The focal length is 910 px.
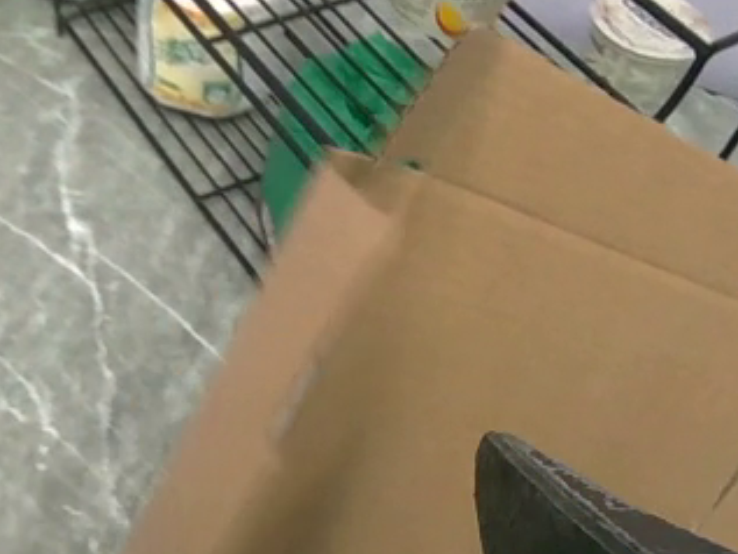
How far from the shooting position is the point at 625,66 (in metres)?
0.731

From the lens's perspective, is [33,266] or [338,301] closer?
[338,301]

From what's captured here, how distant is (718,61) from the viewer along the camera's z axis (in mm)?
820

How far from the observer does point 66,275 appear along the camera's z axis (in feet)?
1.847

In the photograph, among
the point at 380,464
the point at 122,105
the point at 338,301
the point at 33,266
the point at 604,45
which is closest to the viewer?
the point at 338,301

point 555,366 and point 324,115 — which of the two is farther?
point 324,115

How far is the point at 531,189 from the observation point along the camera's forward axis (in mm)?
202

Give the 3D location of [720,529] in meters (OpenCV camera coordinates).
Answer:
(0.117, 0.085, 0.315)

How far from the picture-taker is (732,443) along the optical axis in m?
0.294

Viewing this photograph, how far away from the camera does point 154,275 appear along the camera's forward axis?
576 mm

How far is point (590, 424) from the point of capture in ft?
0.817

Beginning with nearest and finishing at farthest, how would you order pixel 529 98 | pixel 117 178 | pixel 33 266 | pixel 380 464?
1. pixel 529 98
2. pixel 380 464
3. pixel 33 266
4. pixel 117 178

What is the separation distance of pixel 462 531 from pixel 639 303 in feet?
0.240

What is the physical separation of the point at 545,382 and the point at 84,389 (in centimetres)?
35.5

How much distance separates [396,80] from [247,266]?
154 mm

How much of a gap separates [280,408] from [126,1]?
2.154 ft

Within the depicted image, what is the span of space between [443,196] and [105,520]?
35.2cm

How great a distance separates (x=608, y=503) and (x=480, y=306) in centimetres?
9.9

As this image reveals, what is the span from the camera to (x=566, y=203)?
0.210m

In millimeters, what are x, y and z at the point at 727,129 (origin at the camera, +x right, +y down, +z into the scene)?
(281, -115, 770)

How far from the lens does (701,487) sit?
0.971 feet

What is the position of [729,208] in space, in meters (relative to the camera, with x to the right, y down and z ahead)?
(0.089, -0.017, 0.242)

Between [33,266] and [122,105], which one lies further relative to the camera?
[122,105]
